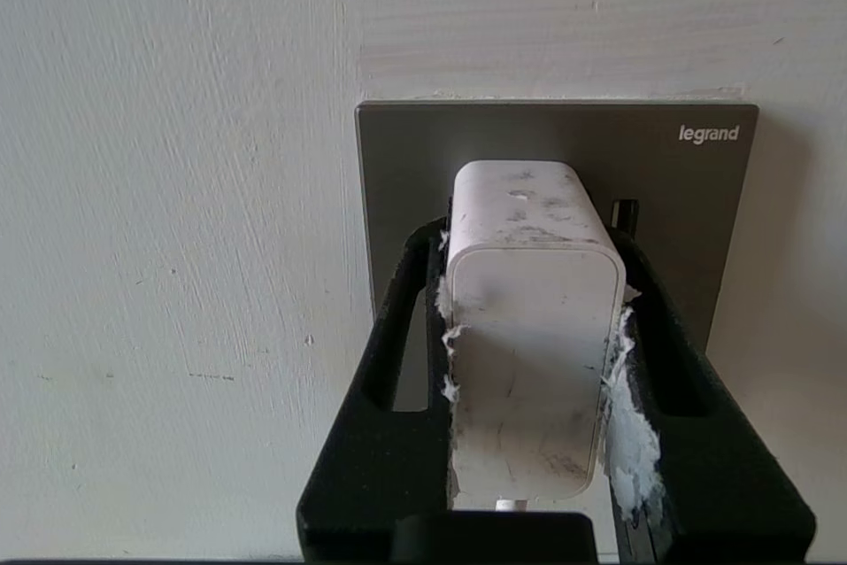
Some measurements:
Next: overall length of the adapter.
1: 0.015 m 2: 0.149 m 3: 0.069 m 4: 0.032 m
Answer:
3
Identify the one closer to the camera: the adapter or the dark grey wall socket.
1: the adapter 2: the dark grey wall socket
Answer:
1
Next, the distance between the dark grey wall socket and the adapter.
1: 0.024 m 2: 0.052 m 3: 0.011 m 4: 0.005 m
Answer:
2
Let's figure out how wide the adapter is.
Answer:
0.028 m.
